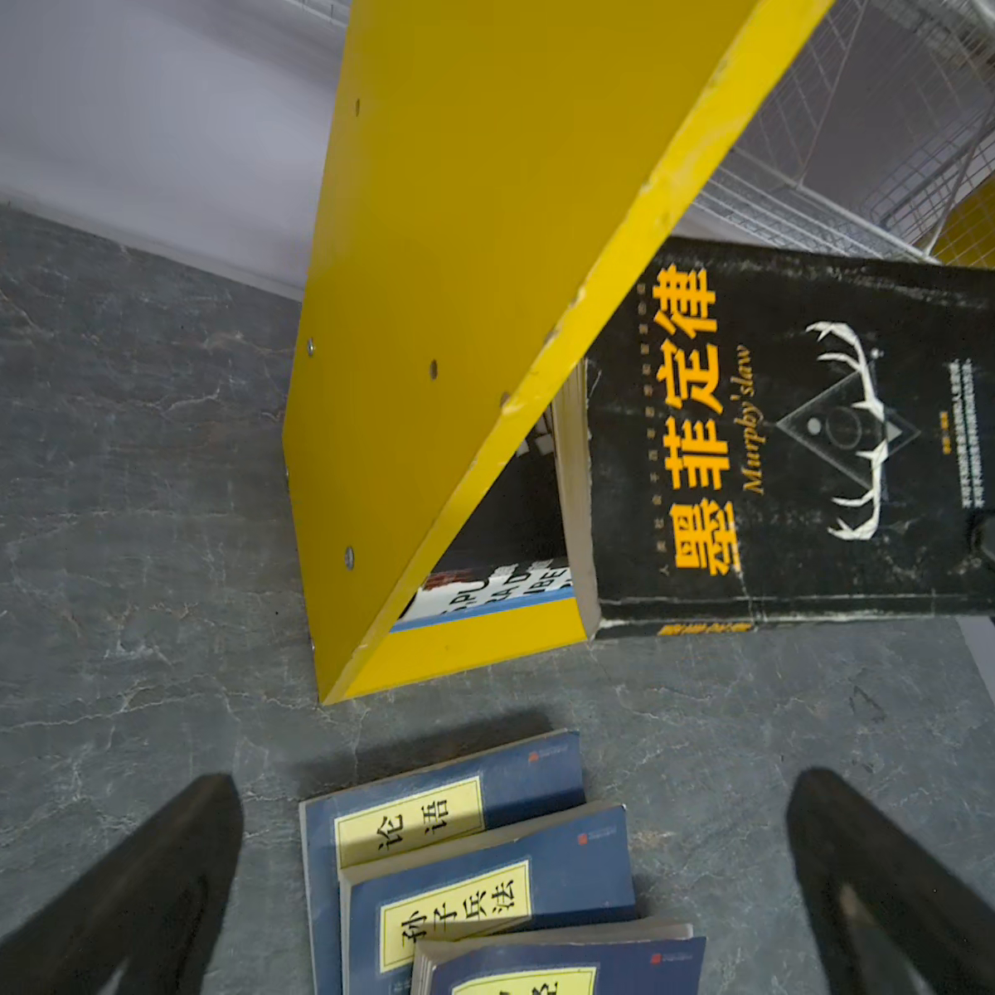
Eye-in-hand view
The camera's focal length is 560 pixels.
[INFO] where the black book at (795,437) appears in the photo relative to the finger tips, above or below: above
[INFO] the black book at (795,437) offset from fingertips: right: 11.7 centimetres, up: 0.7 centimetres, forward: 14.3 centimetres
